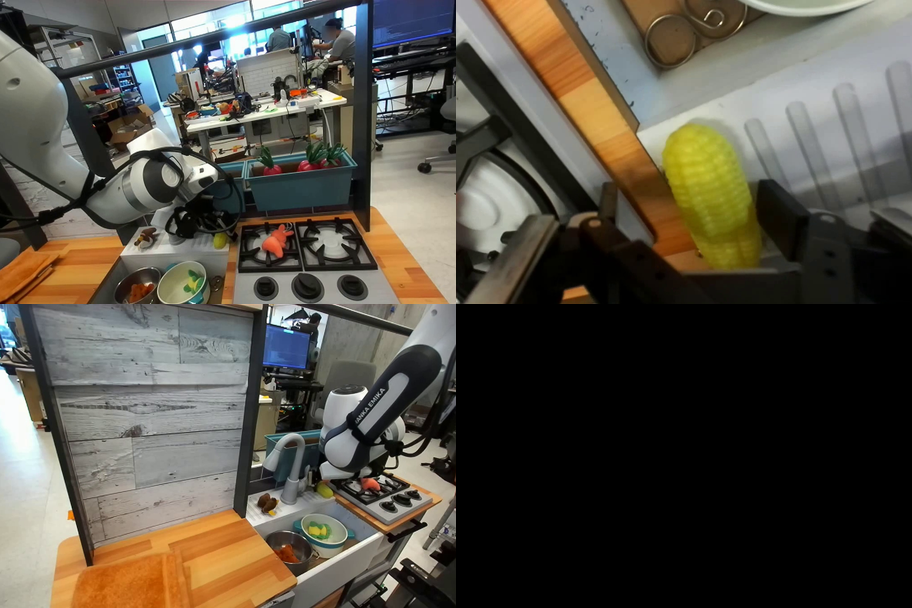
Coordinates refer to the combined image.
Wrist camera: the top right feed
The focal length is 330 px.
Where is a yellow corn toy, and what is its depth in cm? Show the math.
Position in the image: (710, 188)
Opposite edges: (680, 211), (748, 183)
Span in the image = √((748 - 680)² + (211 - 183)²) = 74 px
Physical span ≈ 3.4 cm
Distance = focal length × physical span / span in the image = 330 × 3.4 / 74 = 15.2 cm
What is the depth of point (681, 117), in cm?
15.5
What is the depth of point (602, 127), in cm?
16.5
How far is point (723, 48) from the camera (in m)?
0.206
